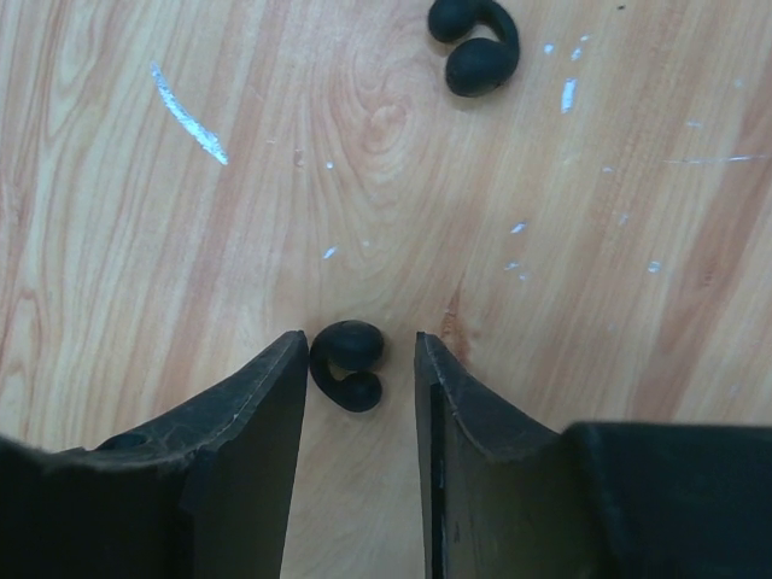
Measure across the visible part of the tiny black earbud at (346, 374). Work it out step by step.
Physical span ≈ 2.6 cm
Edge pixels: (346, 321), (346, 409)
Span in the image = 409 - 321 = 88 px
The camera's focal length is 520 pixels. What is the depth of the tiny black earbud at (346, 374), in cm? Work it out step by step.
Depth = focal length · physical span / span in the image = 520 · 2.6 / 88 = 15.4 cm
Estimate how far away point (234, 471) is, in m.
0.079
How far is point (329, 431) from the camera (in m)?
0.161
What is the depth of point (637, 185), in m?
0.144
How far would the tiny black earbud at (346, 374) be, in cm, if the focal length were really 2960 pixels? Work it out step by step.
Depth = focal length · physical span / span in the image = 2960 · 2.6 / 88 = 87.5 cm
